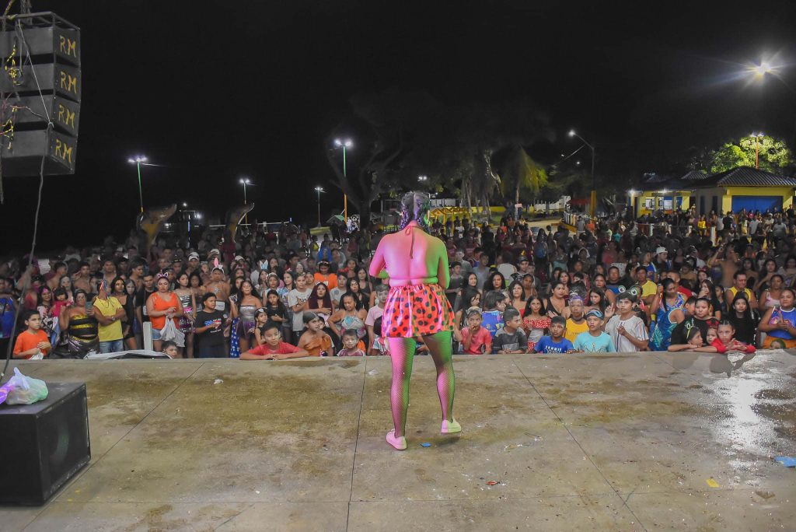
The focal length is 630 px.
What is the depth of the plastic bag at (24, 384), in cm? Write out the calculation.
Edge pixels: (0, 388), (48, 388)
Actual span ≈ 25.2 cm
Span in the image = 48 - 0 = 48 px
Depth = focal length × actual span / span in the image = 630 × 25.2 / 48 = 330.8 cm
